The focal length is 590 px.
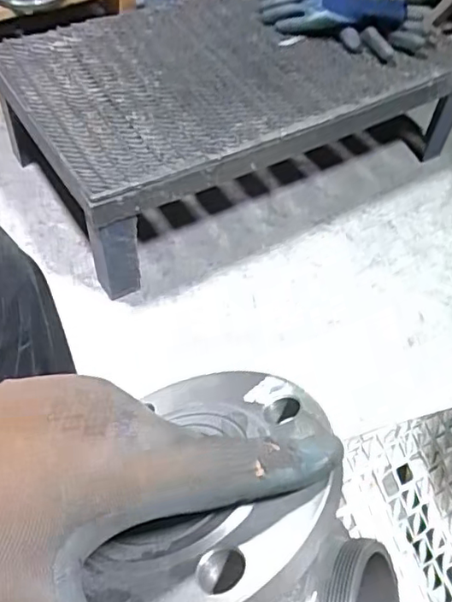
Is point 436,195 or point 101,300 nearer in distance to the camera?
point 101,300

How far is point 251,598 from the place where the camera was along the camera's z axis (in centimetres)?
21.3

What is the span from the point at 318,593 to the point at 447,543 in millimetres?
296

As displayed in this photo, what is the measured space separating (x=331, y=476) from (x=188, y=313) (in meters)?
0.673

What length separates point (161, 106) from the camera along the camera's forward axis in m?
0.877

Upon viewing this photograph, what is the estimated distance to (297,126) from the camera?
2.815 ft

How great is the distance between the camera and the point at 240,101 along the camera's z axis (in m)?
0.896

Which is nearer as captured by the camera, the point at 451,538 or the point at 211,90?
the point at 451,538

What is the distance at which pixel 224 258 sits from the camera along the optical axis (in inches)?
38.93

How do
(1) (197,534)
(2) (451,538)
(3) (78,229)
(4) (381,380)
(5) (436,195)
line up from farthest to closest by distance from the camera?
1. (5) (436,195)
2. (3) (78,229)
3. (4) (381,380)
4. (2) (451,538)
5. (1) (197,534)

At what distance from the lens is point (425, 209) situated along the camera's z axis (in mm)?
1048

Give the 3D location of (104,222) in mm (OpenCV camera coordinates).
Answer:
(-156, -101, 763)

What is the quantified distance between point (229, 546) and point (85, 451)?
7.4cm

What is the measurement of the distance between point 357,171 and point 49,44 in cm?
56.2

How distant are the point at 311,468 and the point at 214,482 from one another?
0.136ft

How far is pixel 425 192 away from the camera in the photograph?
1.075 metres

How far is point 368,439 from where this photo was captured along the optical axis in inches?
22.68

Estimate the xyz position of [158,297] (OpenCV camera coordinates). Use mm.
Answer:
(-104, -5, 913)

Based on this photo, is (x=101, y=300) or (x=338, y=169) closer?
(x=101, y=300)

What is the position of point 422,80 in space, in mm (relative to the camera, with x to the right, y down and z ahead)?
(318, -357, 963)

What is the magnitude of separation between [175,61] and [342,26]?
292 millimetres

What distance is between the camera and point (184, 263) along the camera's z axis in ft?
3.163

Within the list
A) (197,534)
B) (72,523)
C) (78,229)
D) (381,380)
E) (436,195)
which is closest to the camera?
(72,523)
